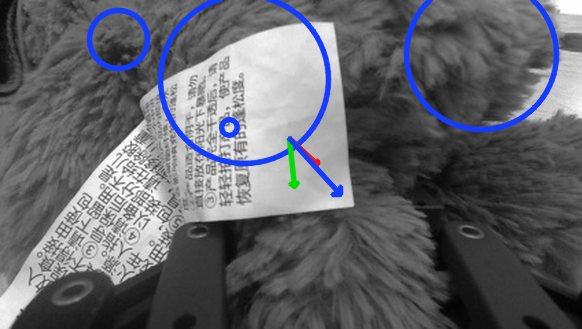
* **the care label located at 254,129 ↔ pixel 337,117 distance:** 19 millimetres
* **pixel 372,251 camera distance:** 64 millimetres
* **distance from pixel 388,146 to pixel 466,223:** 27 millimetres
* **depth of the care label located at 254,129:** 71 millimetres
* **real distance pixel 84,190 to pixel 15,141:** 33 millimetres
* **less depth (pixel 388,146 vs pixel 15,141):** Pixel 388,146
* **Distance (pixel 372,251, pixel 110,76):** 98 millimetres
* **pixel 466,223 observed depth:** 73 millimetres
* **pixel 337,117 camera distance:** 68 millimetres
